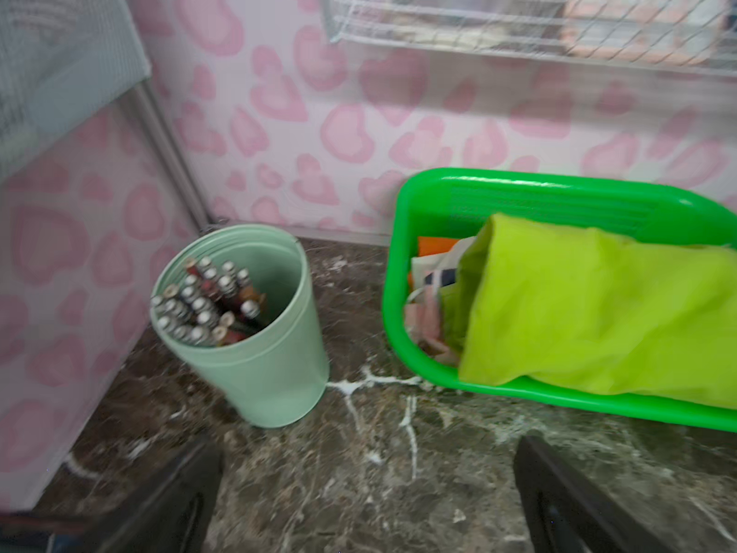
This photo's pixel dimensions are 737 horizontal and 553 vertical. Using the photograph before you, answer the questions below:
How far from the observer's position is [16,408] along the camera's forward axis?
30.0 cm

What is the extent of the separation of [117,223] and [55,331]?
0.123 meters

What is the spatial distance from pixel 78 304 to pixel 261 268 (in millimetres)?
242

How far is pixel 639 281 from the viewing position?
0.645ft

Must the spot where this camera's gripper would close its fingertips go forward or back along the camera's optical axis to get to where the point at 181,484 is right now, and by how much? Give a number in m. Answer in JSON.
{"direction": "back", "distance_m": 0.021}

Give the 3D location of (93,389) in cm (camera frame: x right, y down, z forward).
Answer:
(-29.9, 11.5, 34.0)

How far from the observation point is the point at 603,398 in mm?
224

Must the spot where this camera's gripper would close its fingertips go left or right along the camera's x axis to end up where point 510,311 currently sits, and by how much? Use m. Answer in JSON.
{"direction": "right", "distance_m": 0.088}

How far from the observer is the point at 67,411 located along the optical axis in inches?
12.82

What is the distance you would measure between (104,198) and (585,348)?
0.479 m

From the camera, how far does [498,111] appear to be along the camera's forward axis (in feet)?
1.087

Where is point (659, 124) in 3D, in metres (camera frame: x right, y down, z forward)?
(0.302, -0.148, 0.318)

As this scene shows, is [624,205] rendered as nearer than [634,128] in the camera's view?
No

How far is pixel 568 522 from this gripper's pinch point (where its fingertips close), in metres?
0.053

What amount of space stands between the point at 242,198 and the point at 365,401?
326 millimetres

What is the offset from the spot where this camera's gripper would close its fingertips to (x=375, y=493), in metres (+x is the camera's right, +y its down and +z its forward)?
(0.005, 0.128, 0.177)

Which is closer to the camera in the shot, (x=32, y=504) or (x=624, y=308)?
(x=624, y=308)

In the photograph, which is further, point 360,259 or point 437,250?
point 360,259

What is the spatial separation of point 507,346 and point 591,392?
0.259 ft

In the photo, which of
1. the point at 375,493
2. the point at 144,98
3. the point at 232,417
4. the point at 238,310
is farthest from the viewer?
the point at 144,98

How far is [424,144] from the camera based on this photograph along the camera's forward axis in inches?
14.43

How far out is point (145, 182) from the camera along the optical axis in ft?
1.290

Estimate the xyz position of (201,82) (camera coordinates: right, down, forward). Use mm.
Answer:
(-190, -207, 352)

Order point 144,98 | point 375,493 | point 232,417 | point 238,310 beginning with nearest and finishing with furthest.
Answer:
point 238,310
point 375,493
point 232,417
point 144,98

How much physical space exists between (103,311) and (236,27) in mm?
327

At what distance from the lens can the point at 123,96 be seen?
1.128 feet

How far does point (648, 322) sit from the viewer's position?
18.8 centimetres
